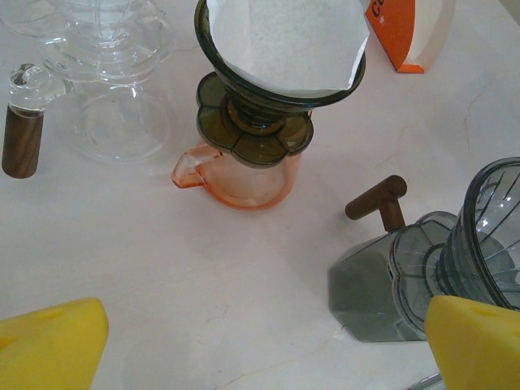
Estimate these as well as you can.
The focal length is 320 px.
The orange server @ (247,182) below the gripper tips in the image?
No
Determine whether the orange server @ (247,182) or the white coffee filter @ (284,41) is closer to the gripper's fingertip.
The white coffee filter
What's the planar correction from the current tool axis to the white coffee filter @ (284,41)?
Right: 1.4 cm / up: 7.2 cm
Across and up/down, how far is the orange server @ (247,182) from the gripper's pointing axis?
Left: 1.7 cm / down: 5.8 cm
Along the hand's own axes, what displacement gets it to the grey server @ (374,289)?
Right: 8.1 cm / down: 9.3 cm / forward: 11.2 cm
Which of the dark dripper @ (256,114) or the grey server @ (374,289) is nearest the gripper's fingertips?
The dark dripper
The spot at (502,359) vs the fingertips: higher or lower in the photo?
Lower
